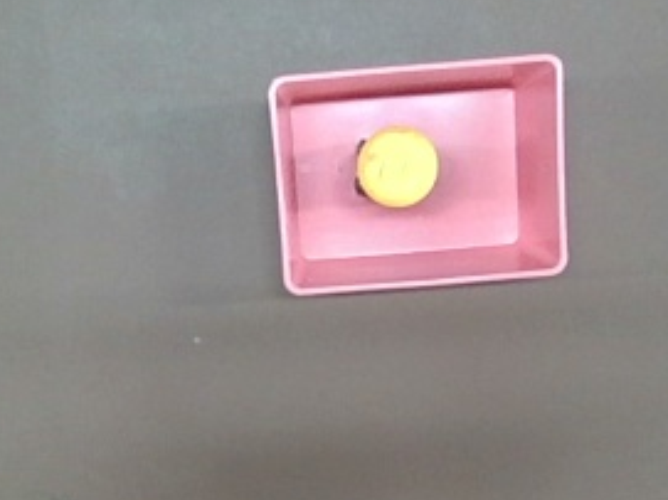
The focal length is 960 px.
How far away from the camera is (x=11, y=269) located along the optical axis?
552 mm

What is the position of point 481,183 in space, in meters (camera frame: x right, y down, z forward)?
(0.084, -0.037, 0.558)

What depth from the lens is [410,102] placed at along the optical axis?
1.808 feet

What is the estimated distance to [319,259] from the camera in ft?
1.82

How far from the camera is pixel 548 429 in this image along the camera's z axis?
1.888 ft

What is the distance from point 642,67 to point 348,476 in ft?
0.95

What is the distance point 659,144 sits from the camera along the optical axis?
1.842ft

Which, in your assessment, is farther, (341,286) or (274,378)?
(274,378)

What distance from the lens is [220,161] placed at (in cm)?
55.2

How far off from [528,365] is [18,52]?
34.5cm

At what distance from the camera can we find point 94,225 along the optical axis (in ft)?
1.81

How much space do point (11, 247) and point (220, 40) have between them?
0.556 ft

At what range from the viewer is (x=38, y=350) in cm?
55.8

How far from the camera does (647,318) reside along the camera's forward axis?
0.57m

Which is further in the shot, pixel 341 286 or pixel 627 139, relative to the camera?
pixel 627 139

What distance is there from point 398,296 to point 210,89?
16.0 centimetres

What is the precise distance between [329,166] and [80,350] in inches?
7.19

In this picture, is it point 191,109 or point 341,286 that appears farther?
point 191,109

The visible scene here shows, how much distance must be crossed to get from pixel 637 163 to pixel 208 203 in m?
0.25

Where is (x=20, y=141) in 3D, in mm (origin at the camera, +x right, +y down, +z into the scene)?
(-179, -61, 546)

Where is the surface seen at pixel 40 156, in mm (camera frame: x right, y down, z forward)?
(-168, -53, 547)
